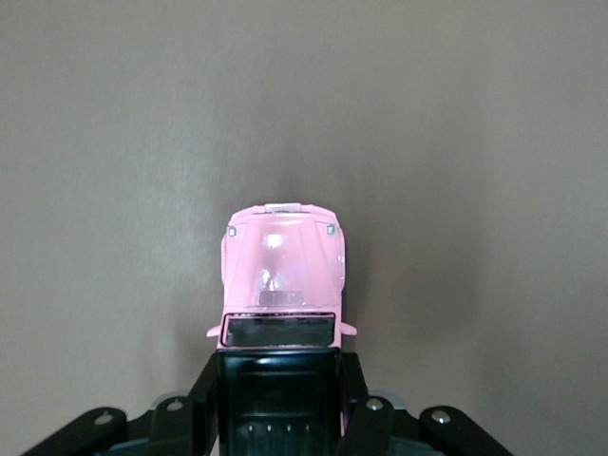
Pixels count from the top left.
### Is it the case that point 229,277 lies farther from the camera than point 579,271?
no

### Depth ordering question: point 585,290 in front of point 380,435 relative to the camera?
no

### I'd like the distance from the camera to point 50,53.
16.2 cm

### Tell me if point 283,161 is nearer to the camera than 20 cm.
yes

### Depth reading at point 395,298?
17.6 cm

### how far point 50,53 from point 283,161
11.3 cm

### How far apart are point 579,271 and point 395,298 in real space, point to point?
9.6 cm

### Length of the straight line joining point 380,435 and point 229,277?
7.8 cm

